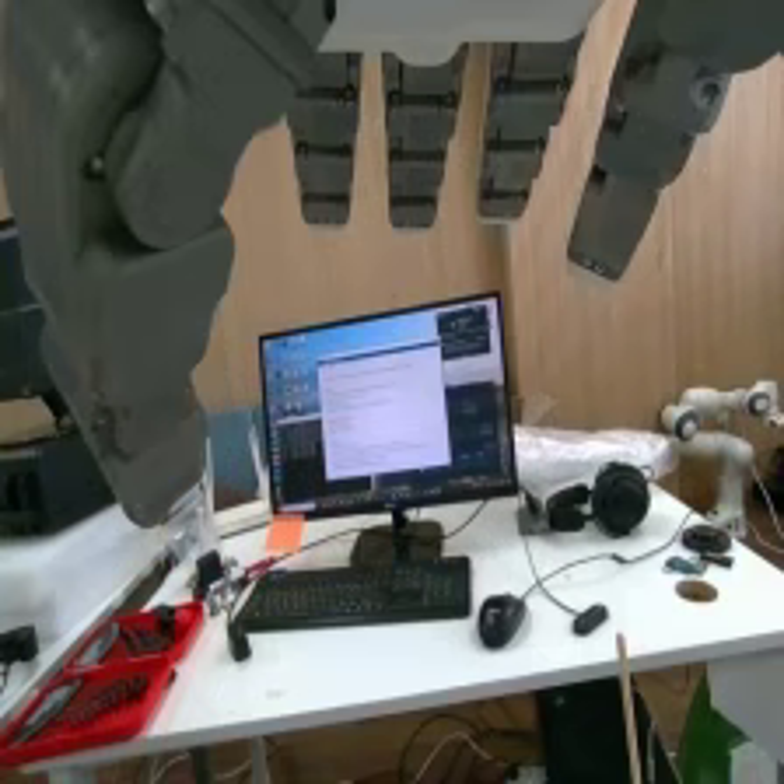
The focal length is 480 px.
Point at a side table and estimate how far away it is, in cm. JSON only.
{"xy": [369, 673], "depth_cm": 72.2}
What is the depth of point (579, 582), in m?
0.843
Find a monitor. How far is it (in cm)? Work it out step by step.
Pixel: (390, 411)
Endpoints: (268, 432), (508, 402)
Size in pixels = sqrt((508 - 268)^2 + (432 - 402)^2) = 242 px
Real size: about 52.6 cm
Depth = focal length * real size / size in pixels = 480 * 52.6 / 242 = 104.3 cm
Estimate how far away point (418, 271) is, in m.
2.676
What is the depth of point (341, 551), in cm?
108.9
